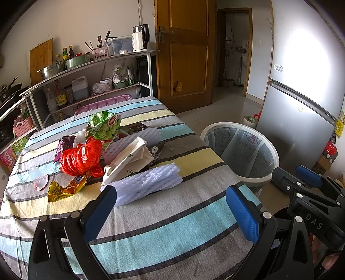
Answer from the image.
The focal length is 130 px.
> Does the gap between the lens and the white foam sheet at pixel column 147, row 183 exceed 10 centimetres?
yes
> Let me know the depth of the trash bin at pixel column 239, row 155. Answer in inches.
about 17.3 inches
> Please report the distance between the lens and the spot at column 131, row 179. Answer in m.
about 0.165 metres
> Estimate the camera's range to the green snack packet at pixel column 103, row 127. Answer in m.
about 0.196 metres
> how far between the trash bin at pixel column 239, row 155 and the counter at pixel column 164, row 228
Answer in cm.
about 40.2 centimetres
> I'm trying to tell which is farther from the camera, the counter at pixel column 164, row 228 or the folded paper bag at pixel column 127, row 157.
the folded paper bag
